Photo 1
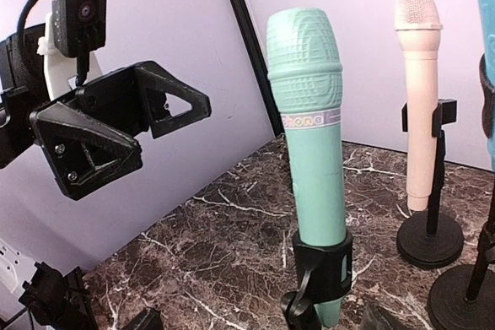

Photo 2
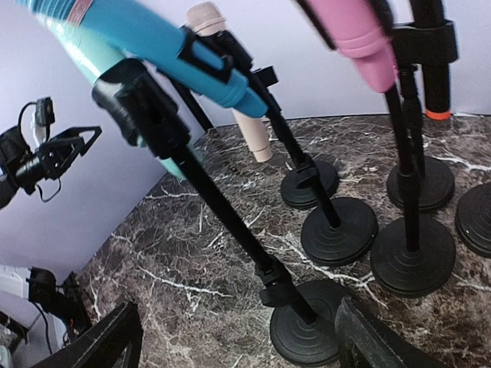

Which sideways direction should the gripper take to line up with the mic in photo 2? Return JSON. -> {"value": "left"}
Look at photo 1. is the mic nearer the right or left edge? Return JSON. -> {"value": "right"}
